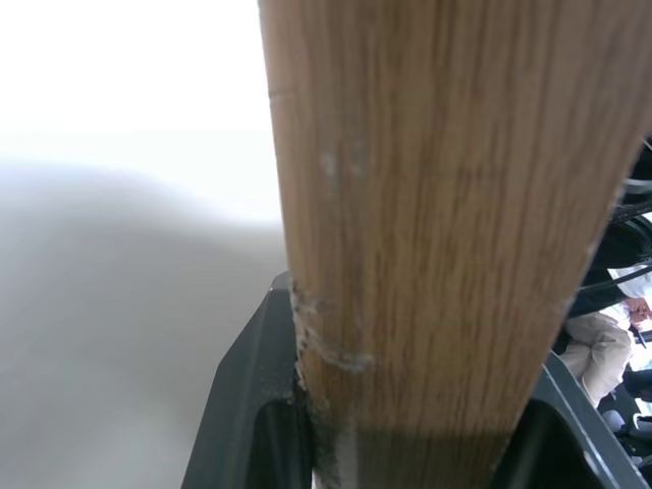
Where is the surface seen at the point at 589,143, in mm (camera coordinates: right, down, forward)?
(29, -11, 44)

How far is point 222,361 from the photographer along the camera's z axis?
0.215 feet

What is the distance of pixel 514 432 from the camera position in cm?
6.1

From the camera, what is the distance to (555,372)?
0.209 ft

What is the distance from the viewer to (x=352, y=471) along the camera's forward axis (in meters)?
0.062

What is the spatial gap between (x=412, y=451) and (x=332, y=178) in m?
0.042

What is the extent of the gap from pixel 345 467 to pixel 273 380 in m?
0.018

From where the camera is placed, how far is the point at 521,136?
4.3 centimetres

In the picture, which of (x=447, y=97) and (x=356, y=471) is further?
(x=356, y=471)

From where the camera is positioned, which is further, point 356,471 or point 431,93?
point 356,471

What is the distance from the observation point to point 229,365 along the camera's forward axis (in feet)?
0.210

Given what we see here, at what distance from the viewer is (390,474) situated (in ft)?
0.201

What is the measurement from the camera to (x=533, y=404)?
0.195 feet

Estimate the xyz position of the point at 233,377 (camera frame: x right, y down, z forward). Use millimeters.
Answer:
(-14, 20, 62)

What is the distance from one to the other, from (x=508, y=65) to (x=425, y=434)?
49 millimetres

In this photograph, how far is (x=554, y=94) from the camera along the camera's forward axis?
0.041m

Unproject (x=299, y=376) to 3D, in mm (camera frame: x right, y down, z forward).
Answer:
(-4, 20, 61)

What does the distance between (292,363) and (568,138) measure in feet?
0.157
